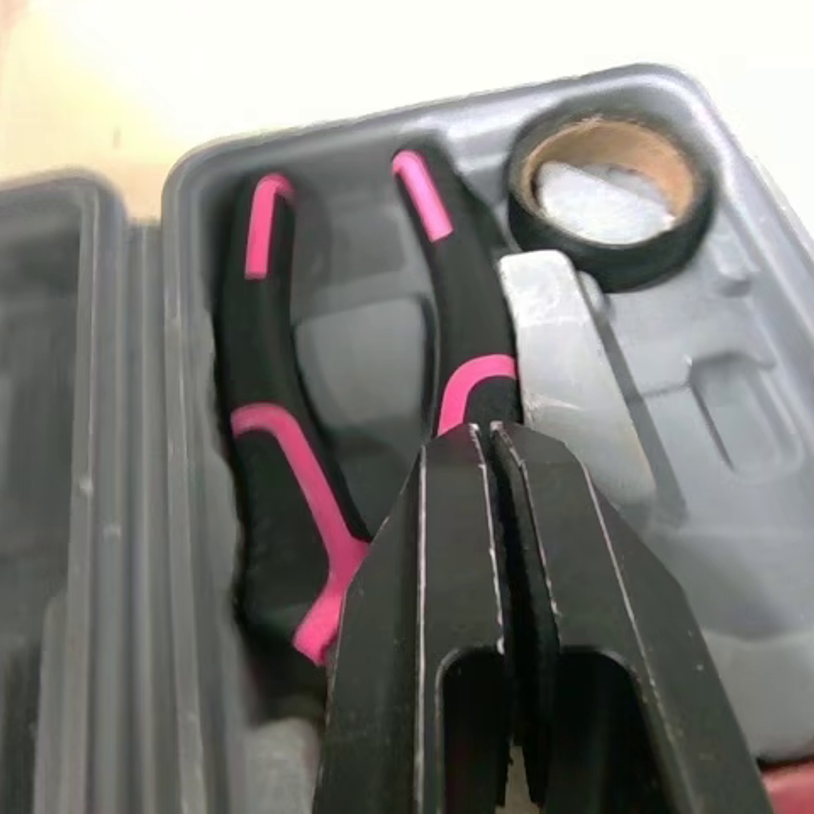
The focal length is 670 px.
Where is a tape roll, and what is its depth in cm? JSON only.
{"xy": [611, 189], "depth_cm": 13.5}
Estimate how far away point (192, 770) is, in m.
0.09
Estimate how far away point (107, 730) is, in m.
0.09
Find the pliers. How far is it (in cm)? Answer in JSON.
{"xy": [275, 490], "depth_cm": 10.6}
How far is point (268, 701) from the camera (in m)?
0.09
